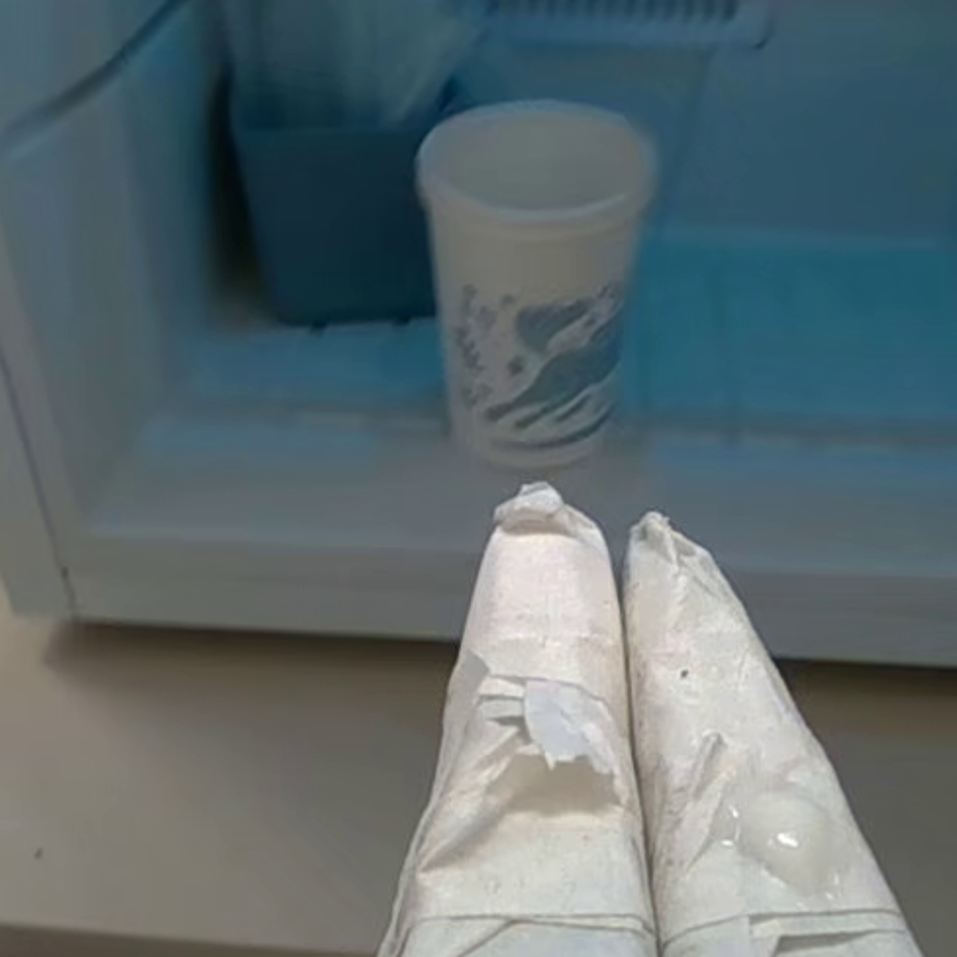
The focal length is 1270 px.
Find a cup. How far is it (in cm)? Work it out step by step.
Pixel: (538, 167)
Opposite edges: (527, 102), (575, 460)
Apparent size = √((575 − 527)² + (460 − 102)²) = 361 px
Physical size ≈ 11.3 cm
Distance from the camera = focal length × physical size / apparent size = 1270 × 11.3 / 361 = 39.8 cm
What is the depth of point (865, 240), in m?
0.55
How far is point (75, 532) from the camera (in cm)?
40.9
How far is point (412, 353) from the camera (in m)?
0.48
